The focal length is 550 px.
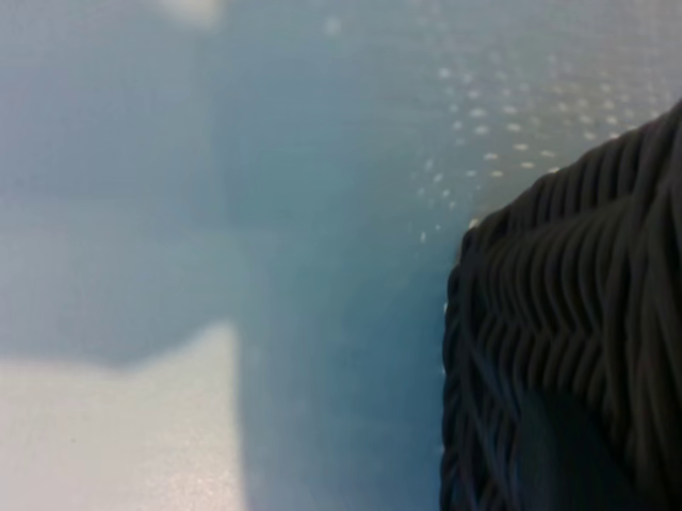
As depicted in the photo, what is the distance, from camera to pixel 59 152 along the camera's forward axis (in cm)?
16.5

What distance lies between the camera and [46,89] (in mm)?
165

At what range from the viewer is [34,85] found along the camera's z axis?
164 mm

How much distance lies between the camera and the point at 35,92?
0.538 feet

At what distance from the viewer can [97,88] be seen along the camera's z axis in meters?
0.169

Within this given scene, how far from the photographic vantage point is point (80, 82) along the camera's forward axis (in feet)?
0.550
